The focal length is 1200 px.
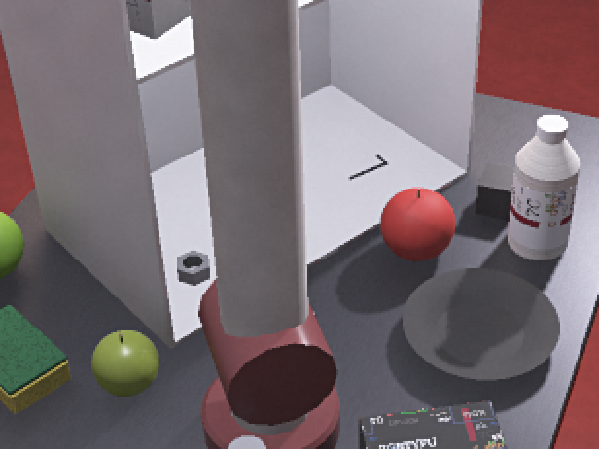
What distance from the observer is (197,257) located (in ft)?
4.101

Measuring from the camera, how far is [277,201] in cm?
88.2

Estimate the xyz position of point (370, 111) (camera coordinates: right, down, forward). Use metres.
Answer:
(0.087, -0.137, 1.463)

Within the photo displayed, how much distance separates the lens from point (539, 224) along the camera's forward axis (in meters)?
1.227

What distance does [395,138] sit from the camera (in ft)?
4.658

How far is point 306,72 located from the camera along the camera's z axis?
1.471 m

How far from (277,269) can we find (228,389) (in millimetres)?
116

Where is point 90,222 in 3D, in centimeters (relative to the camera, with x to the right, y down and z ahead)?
(-20.7, -0.2, 120.0)

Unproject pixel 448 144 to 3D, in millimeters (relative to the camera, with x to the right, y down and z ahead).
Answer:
(170, -91, 1373)

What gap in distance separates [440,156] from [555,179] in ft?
0.737

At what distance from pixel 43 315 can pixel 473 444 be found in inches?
18.67

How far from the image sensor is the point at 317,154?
4.598 feet

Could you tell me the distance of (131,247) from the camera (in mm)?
1142

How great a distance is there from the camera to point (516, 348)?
45.59 inches

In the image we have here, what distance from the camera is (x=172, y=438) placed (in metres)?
1.094
